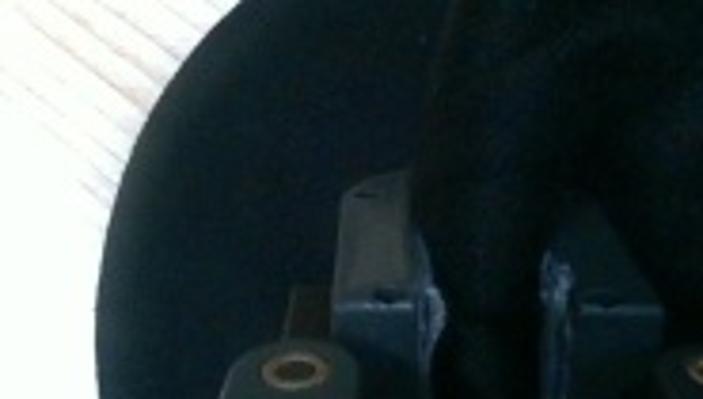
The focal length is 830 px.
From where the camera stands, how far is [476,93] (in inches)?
3.69

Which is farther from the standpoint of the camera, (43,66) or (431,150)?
(43,66)

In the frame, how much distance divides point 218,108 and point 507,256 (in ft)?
0.296

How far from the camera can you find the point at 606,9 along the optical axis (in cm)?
10.4

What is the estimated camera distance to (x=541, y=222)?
0.093 metres

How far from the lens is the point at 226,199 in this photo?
16.2 cm

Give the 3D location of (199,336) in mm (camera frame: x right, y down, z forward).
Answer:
(-28, 25, 154)

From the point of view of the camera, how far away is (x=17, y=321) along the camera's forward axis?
0.173m

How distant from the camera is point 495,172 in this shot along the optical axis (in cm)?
9.2

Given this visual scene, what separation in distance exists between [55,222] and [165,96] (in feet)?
0.119

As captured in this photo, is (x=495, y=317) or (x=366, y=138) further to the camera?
(x=366, y=138)

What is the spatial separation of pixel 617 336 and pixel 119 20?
13.9cm

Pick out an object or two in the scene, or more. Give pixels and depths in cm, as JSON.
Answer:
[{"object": "dark fabric", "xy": [488, 248], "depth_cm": 9.1}]

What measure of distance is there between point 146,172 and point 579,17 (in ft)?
0.314

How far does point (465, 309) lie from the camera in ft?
0.297

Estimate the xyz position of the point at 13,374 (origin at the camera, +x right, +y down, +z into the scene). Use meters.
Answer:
(-0.069, 0.036, 0.171)

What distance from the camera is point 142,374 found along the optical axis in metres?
0.153
